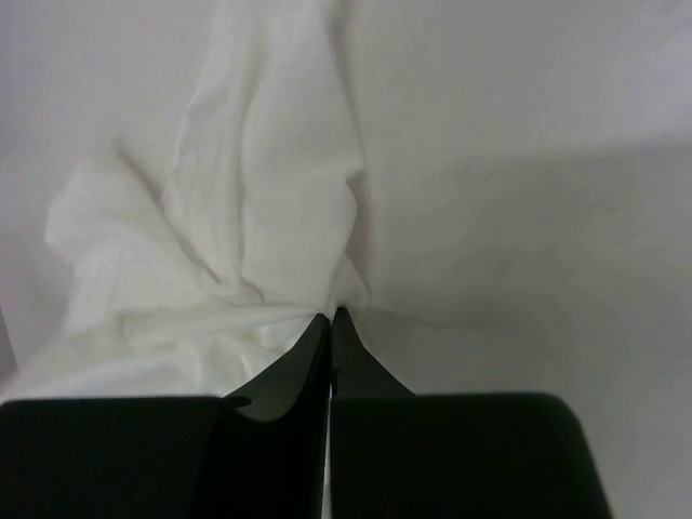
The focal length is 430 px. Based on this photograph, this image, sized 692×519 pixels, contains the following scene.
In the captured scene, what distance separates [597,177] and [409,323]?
0.07 meters

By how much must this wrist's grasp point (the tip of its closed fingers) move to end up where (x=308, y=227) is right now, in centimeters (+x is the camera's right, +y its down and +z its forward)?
(-0.9, -3.2, 0.8)

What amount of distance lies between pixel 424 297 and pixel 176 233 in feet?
0.43

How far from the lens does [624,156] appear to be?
95mm

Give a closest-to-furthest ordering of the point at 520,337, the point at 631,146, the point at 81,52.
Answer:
1. the point at 631,146
2. the point at 520,337
3. the point at 81,52

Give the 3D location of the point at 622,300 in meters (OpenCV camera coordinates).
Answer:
(0.066, 0.009, 0.101)

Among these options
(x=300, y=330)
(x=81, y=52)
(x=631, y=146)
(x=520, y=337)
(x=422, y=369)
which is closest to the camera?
(x=631, y=146)

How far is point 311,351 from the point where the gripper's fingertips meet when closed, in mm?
45

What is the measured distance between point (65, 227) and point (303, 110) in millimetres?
199

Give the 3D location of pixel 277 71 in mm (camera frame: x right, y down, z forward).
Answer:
(-25, -68, 150)

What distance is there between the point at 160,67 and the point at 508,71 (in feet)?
0.53

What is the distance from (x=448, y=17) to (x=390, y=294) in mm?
83

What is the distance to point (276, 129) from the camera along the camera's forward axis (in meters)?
0.15

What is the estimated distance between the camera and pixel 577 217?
103mm

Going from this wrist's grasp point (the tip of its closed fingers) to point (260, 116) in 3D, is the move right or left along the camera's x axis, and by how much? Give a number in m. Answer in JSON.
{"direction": "left", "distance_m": 0.028}

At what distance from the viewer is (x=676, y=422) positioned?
100mm

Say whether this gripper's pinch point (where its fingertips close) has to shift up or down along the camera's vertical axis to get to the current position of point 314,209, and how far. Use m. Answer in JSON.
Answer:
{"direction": "up", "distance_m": 0.039}

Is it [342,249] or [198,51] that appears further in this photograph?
[198,51]

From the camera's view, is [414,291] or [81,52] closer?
[414,291]

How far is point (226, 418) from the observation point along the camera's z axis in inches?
1.41

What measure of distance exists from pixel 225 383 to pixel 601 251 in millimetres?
162

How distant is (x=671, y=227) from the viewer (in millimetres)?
92

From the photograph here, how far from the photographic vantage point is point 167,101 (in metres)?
0.20

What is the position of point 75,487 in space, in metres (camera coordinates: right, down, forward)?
(-0.019, 0.016, 0.030)

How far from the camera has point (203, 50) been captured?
174 millimetres

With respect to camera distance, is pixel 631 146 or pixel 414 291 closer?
pixel 631 146

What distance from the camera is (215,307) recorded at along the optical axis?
0.637 feet
